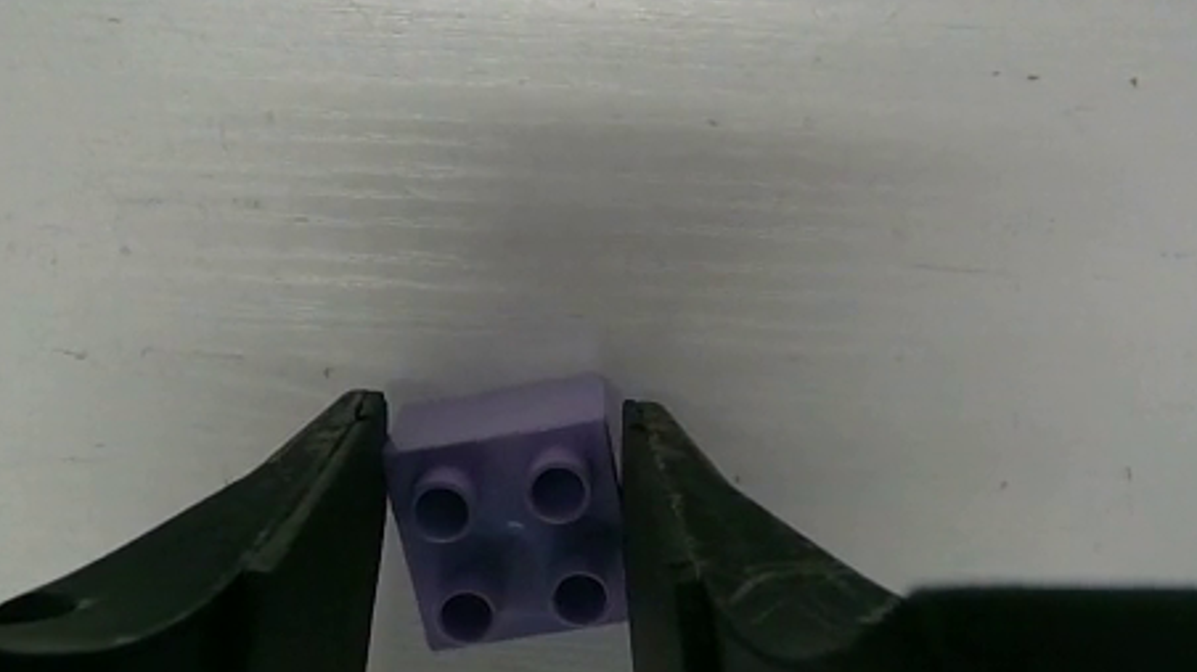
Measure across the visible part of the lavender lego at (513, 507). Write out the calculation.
Real size ≈ 3.5 cm
Opposite edges: (495, 391), (533, 635)
Apparent size = √((533 − 495)² + (635 − 391)²) = 247 px
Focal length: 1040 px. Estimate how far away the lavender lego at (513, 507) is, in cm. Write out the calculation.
Distance = focal length × real size / apparent size = 1040 × 3.5 / 247 = 14.7 cm
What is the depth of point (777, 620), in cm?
7.1
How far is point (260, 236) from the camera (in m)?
0.154
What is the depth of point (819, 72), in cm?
14.6
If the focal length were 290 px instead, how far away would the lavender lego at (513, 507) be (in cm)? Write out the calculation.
Distance = focal length × real size / apparent size = 290 × 3.5 / 247 = 4.1 cm
